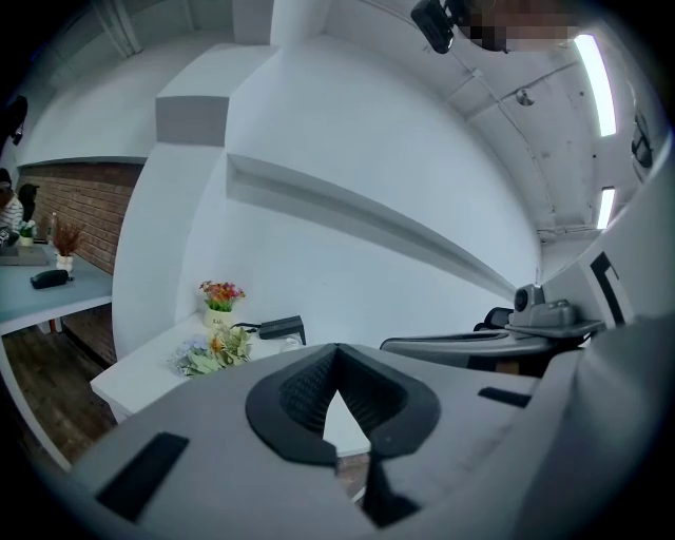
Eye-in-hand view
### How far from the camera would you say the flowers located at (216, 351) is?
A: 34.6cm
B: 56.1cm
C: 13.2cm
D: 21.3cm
A

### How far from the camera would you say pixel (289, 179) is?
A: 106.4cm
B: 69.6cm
B

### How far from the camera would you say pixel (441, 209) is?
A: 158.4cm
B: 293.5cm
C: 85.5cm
C

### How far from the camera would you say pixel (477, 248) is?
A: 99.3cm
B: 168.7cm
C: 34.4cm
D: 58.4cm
A

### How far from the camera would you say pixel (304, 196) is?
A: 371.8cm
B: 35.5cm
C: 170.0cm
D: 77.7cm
D

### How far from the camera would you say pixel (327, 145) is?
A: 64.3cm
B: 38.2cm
A

